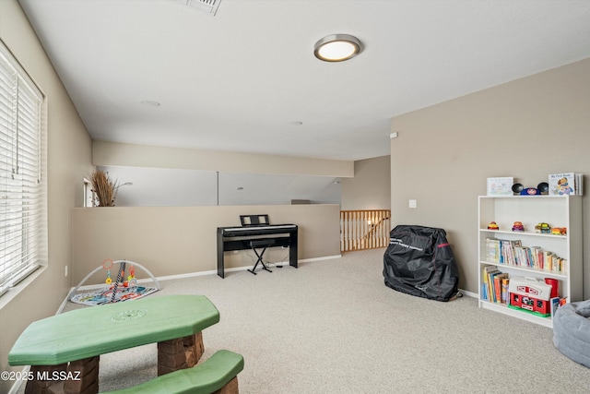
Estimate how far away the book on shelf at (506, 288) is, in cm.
303.7
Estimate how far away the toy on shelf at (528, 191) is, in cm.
281.2
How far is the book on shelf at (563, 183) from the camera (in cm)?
260.2
